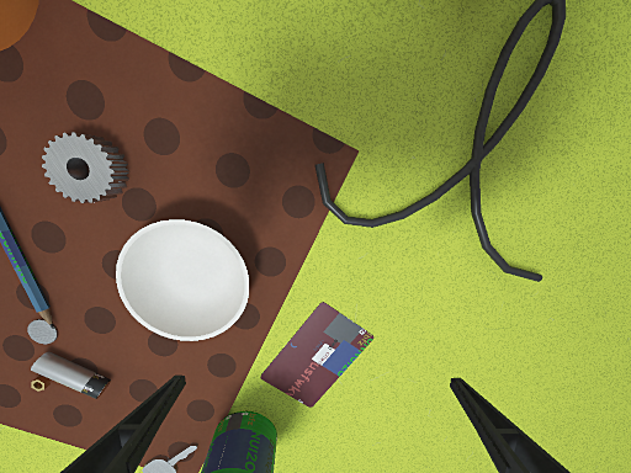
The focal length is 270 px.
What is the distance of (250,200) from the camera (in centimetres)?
18.6

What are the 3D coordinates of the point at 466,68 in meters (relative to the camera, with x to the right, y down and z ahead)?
(0.096, -0.107, 0.172)

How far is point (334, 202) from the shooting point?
7.46 inches

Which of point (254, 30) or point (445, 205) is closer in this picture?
point (254, 30)

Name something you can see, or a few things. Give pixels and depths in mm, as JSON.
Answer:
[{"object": "card", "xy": [317, 355], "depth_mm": 218}, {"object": "pencil", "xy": [24, 270], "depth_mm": 186}, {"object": "key", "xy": [166, 462], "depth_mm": 234}, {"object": "battery", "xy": [70, 375], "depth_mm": 201}, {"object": "bowl", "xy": [183, 280], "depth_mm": 194}, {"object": "coin", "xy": [42, 331], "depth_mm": 202}]

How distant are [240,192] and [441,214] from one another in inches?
5.65

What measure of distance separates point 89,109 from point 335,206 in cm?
16.8

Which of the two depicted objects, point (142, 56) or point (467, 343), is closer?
point (142, 56)

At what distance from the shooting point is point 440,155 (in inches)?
7.26

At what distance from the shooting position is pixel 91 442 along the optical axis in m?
0.231

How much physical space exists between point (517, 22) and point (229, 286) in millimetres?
250

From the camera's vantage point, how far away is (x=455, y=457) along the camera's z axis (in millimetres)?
251

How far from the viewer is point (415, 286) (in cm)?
20.7

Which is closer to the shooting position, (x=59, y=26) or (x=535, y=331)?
(x=59, y=26)

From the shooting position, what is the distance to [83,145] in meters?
0.160

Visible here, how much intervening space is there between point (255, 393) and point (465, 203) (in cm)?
22.4

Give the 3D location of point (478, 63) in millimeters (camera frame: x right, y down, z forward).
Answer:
(104, -110, 171)

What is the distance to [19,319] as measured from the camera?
7.94 inches
